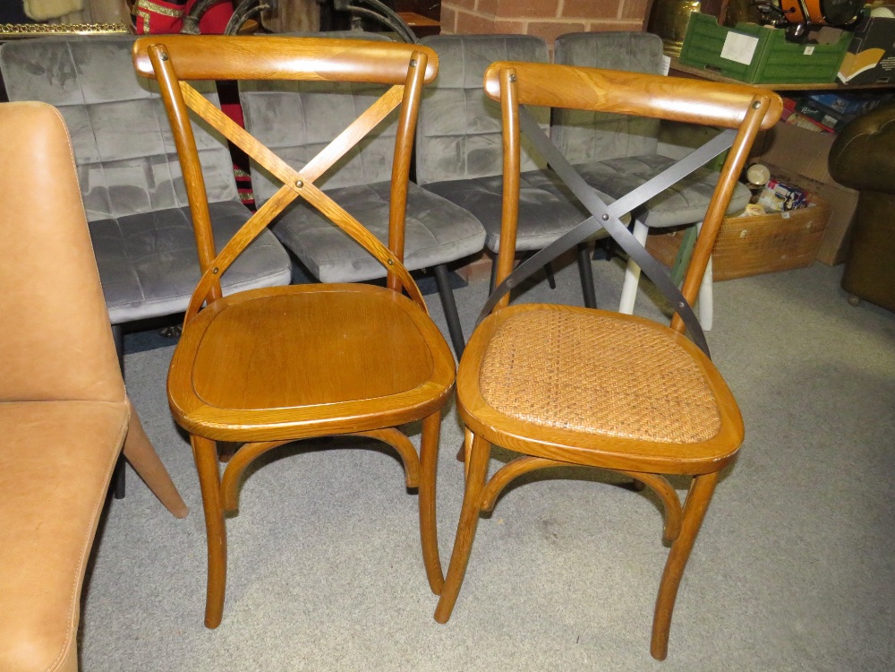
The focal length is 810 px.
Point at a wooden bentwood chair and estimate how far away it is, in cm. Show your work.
Location: (592, 348)
Opposite edges: (632, 75), (654, 653)
Span in pixels = √((654 - 632)² + (653 - 75)²) = 578 px
Actual span ≈ 87.2 cm
Distance = focal length · actual span / span in pixels = 810 · 87.2 / 578 = 122.2 cm
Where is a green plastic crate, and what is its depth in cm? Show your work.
Location: (762, 56)
Opposite edges: (685, 42), (839, 65)
Span in pixels = √((839 - 685)² + (65 - 42)²) = 156 px
Actual span ≈ 39.7 cm
Distance = focal length · actual span / span in pixels = 810 · 39.7 / 156 = 206.1 cm
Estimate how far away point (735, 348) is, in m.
2.012
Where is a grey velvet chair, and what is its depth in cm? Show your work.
Location: (352, 186)
Opposite edges: (255, 81), (462, 353)
Span in pixels = √((462 - 255)² + (353 - 81)²) = 342 px
Actual span ≈ 68.9 cm
Distance = focal length · actual span / span in pixels = 810 · 68.9 / 342 = 163.2 cm
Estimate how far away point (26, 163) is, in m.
1.032
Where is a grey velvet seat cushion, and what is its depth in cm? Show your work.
Location: (375, 218)
Opposite edges: (277, 236), (481, 227)
Span in pixels = √((481 - 277)² + (236 - 227)²) = 204 px
Actual span ≈ 40.0 cm
Distance = focal length · actual span / span in pixels = 810 · 40.0 / 204 = 158.8 cm
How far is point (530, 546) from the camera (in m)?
1.459
